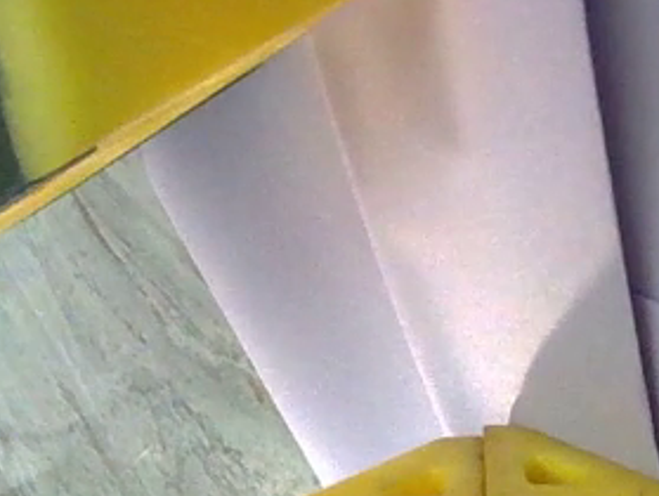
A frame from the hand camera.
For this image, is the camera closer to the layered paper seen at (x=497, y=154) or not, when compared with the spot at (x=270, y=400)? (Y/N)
Y
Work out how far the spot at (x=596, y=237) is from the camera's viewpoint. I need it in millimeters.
77 mm from the camera.
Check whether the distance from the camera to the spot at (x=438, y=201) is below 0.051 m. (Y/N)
N
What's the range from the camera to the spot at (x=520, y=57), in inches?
Estimated at 3.1 in.
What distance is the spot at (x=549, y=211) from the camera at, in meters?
Roughly 0.080 m from the viewpoint.
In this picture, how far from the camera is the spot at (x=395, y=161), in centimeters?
I'd say 9.7 cm.
